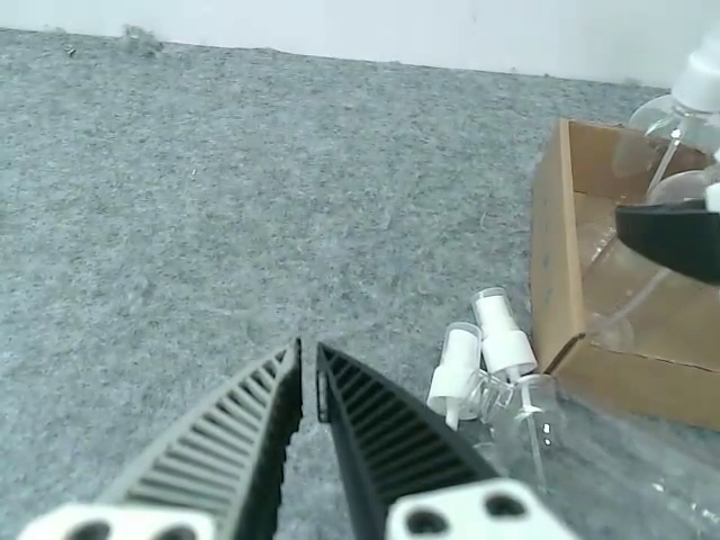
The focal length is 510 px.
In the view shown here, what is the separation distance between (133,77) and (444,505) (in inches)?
18.83

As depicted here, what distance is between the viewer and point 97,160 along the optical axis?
38.5cm

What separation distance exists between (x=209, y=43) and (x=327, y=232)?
0.299 meters

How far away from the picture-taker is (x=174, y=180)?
37.0 cm

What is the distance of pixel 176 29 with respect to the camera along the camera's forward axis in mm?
512

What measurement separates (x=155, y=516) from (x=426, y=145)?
0.371 m

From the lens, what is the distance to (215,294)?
0.310m

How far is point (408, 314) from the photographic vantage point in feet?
1.009

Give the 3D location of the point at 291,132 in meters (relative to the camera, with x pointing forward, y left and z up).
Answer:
(0.409, 0.054, 0.115)

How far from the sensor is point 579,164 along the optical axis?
0.368 m

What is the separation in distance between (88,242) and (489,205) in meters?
0.279

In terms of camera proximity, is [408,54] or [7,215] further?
[408,54]

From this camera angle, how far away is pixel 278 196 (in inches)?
14.27

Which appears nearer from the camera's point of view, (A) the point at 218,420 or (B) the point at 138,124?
(A) the point at 218,420

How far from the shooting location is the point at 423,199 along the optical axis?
370 mm

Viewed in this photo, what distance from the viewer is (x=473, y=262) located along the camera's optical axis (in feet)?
1.106

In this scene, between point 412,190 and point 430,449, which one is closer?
point 430,449

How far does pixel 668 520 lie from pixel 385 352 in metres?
0.155

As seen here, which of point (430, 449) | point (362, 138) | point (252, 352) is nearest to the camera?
point (430, 449)

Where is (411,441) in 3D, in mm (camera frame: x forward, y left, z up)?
(95, -10, -31)

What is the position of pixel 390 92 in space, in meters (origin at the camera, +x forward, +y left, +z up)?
(0.449, -0.028, 0.161)

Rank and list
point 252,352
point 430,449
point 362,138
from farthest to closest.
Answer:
point 362,138 > point 252,352 > point 430,449

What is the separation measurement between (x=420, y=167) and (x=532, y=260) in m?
0.115
